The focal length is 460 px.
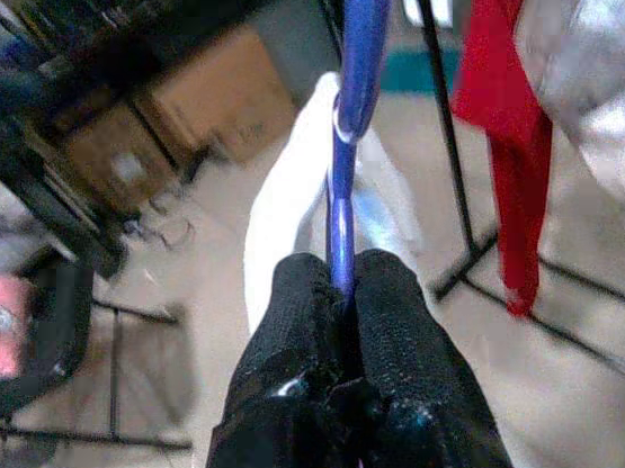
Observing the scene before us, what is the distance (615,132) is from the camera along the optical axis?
1.510ft

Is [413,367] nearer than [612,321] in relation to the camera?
Yes

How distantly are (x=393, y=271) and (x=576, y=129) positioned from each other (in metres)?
0.525

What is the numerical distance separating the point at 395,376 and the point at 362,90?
0.042 metres

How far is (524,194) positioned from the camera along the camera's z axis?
2.027 feet

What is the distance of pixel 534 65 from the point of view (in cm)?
46.5

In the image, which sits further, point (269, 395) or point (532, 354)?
point (532, 354)

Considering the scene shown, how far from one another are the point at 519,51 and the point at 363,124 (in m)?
0.474

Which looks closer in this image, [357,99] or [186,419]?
[357,99]

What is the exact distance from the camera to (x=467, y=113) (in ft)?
1.680

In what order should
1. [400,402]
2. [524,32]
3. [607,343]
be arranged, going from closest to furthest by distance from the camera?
[400,402] < [524,32] < [607,343]

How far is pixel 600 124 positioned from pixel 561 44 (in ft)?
0.379

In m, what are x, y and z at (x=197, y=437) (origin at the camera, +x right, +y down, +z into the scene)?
(-0.259, 0.457, 1.026)

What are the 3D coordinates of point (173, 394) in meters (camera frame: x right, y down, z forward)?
(-0.346, 0.399, 1.133)

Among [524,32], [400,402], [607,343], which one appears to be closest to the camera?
[400,402]

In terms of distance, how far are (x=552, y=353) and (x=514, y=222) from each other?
35.7cm

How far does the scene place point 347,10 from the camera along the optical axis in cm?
6.5

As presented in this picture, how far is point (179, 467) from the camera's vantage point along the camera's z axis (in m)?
1.004

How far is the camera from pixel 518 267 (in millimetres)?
692

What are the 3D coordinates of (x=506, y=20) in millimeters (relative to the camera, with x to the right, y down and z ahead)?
(194, -215, 453)

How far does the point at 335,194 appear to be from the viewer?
3.79 inches

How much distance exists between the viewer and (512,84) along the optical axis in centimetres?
47.5
